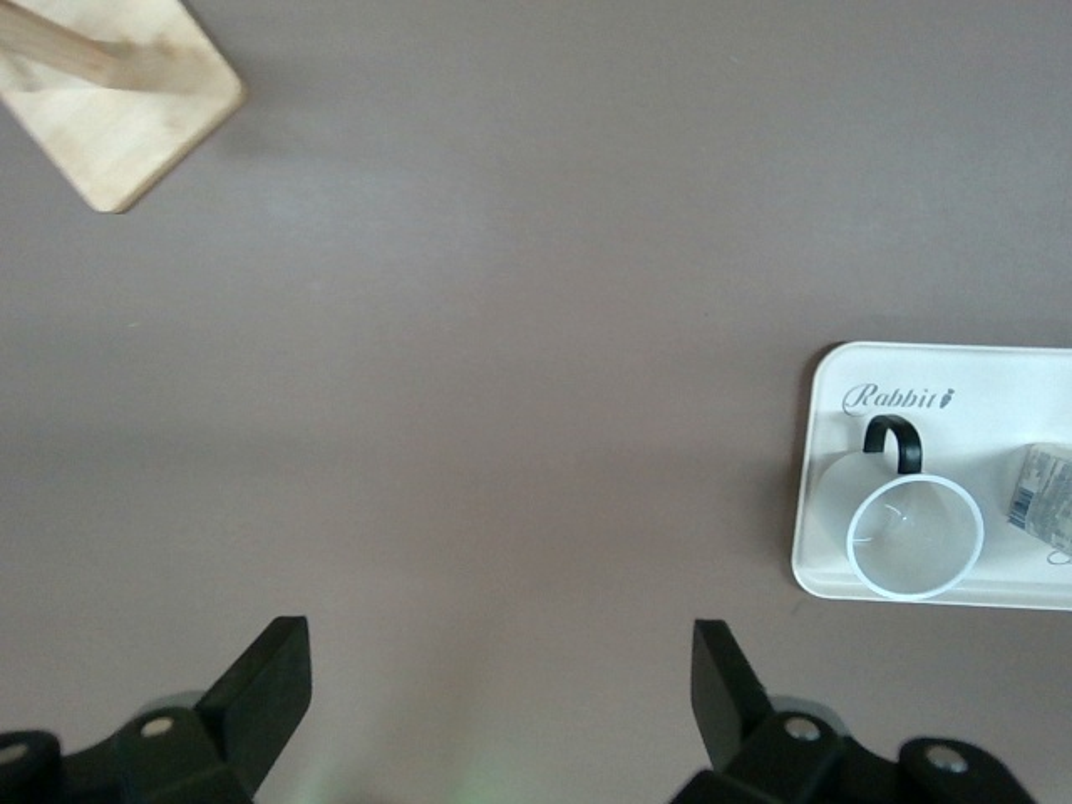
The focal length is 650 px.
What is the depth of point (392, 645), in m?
0.60
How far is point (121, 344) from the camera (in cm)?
55.5
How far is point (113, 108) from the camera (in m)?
0.51
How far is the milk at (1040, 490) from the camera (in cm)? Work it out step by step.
Actual size ≈ 7.6 cm
Edges: (1040, 444), (1040, 538)
Size in pixels = 538 − 444 = 94 px
Distance from the camera = focal length × actual size / size in pixels = 650 × 7.6 / 94 = 52.6 cm
